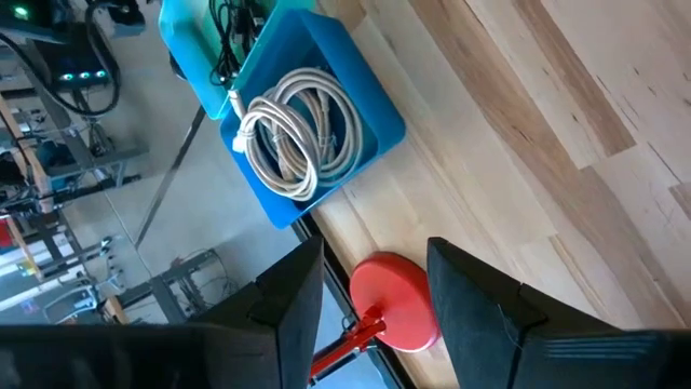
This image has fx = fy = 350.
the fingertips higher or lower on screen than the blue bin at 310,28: lower
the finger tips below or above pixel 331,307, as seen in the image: above
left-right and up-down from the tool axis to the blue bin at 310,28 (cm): 5.0 left, then 9.6 up
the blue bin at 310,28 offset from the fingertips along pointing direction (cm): 30.0
